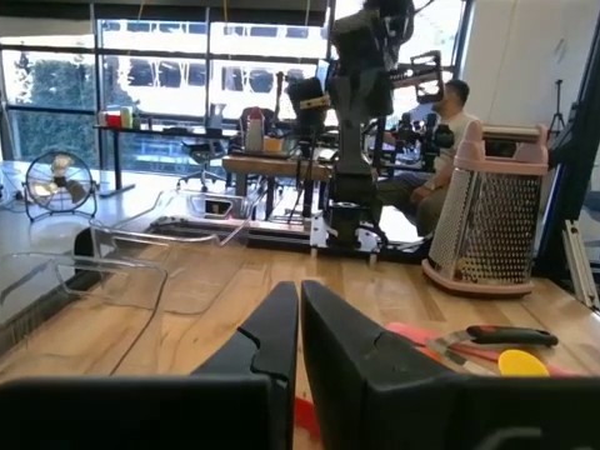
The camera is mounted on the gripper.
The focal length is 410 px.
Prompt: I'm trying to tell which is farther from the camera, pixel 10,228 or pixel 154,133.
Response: Looking at pixel 10,228 and pixel 154,133, the one further back is pixel 154,133.

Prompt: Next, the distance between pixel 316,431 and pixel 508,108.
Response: Straight-line distance, pixel 316,431 to pixel 508,108: 4.57 m.

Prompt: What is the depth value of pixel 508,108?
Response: The picture puts pixel 508,108 at a depth of 4.20 m.

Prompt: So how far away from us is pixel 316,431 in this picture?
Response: The camera is separated from pixel 316,431 by 0.34 m.

